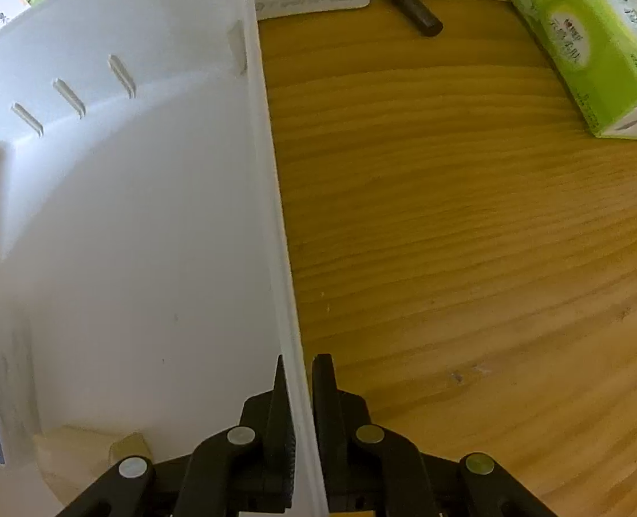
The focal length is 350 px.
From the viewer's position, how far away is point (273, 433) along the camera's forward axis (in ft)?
0.246

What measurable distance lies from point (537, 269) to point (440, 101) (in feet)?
0.348

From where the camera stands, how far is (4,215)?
0.149m

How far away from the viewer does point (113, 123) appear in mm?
161

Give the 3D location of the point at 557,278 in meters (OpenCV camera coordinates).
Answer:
(0.128, 0.009, 0.159)

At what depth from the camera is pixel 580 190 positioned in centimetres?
16.8

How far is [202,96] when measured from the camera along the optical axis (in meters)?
0.163

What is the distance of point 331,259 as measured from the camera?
0.163 m

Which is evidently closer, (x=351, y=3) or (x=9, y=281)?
(x=9, y=281)

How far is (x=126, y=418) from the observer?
0.408 feet

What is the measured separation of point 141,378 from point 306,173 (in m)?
0.122

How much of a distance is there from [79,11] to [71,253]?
121mm

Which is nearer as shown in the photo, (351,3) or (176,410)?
(176,410)

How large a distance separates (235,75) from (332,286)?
11.9 cm

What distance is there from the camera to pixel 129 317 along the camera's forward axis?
0.450 ft

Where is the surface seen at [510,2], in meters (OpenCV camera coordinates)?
(0.156, -0.207, 0.197)

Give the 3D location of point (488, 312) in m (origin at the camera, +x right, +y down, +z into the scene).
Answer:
(0.083, 0.026, 0.157)

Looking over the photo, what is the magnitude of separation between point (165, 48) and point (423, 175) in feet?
0.491

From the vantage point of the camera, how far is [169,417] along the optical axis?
0.411 feet

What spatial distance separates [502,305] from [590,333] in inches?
2.61

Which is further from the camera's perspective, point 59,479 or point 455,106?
point 455,106
